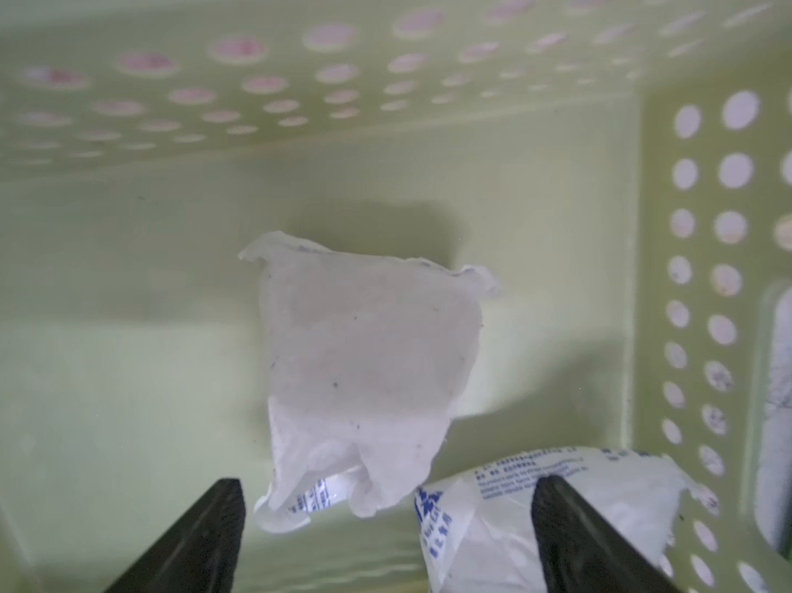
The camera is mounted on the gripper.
How far the fingers are from the pale green perforated plastic basket at [652, 141] (cm)? No need to be exact. Answer: 14cm
